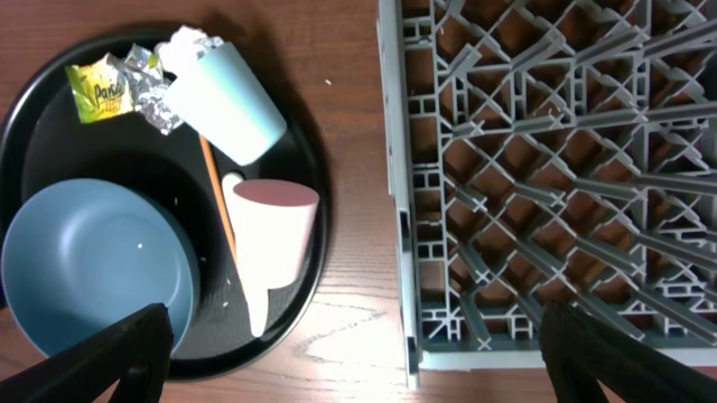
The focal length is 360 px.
the light blue cup at x=101, y=261 L-R distance from jaws: left by 28 cm
the round black tray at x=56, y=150 separation from fingertips: 44 cm
forward end effector travel left to the light blue cup at x=101, y=261: 26 cm
